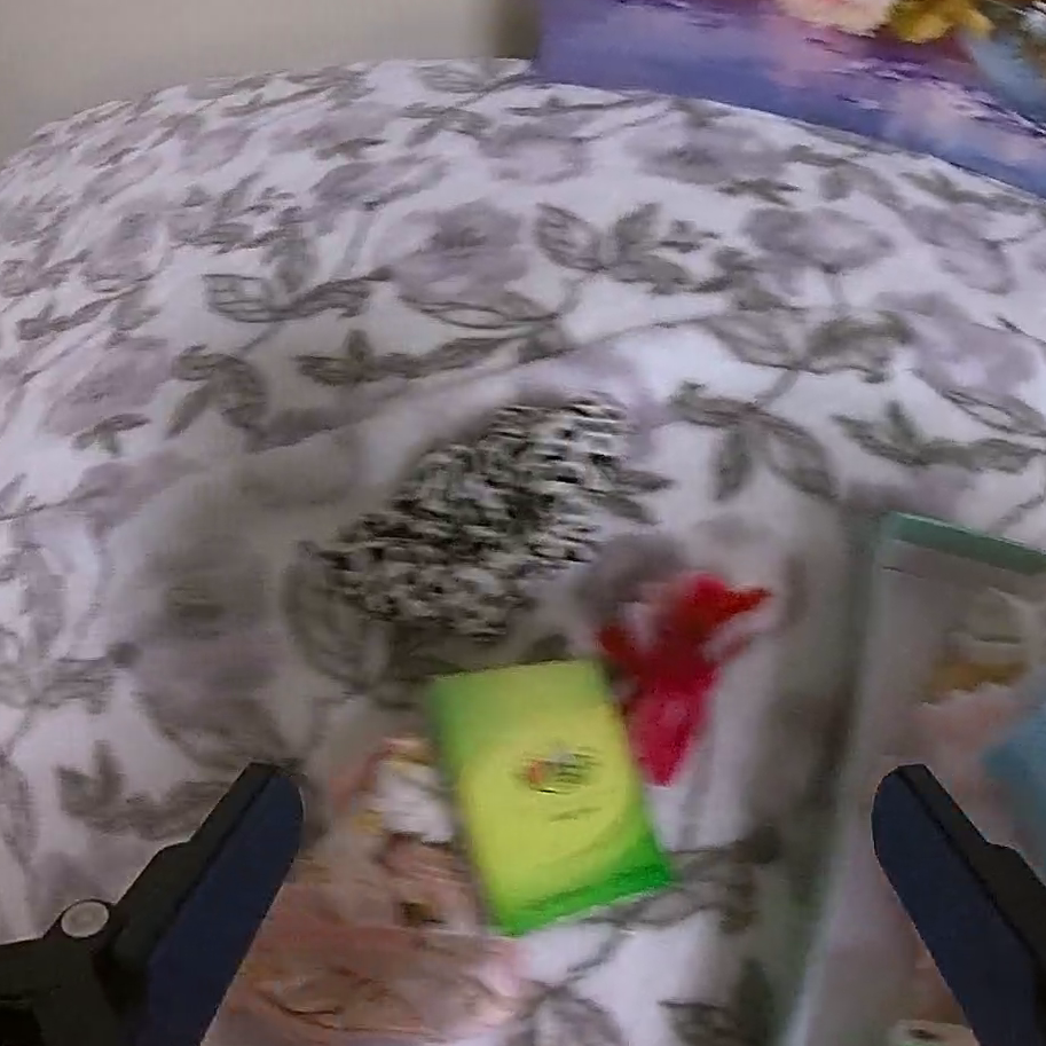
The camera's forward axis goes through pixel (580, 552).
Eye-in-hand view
Operator: Estimate the offset from the camera to the black-and-white spotted scrunchie in m, expressed along x right, y down, z forward.
Robot: [-0.027, -0.016, 0.195]
